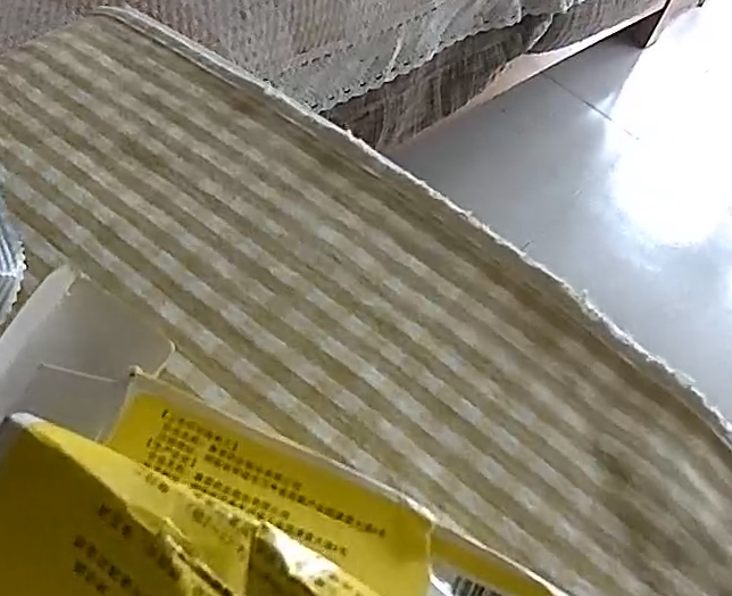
Which one is less deep in the scene, the surface at x=626, y=359 or the surface at x=501, y=213?
Answer:
the surface at x=626, y=359
Find the distance between the surface at x=485, y=143 and the camera. No need to be exact. Don't use digits.
Answer:
one thousand thirty-seven millimetres
Length of the straight line joining the surface at x=681, y=276 and the surface at x=335, y=483? No need to be exact. Don't use digits.
Answer:
nine hundred seventy-four millimetres
the depth at the surface at x=335, y=483? No need to be exact. Don't use digits.
Answer:
one hundred twenty-seven millimetres
Answer this for the image: the surface at x=681, y=276 closer to the camera than the surface at x=543, y=320? Yes or no?
Answer:
no
how far away is the surface at x=26, y=367 from the camera in this shot
No need to be exact. Don't use digits.
Answer:
one hundred forty-three millimetres
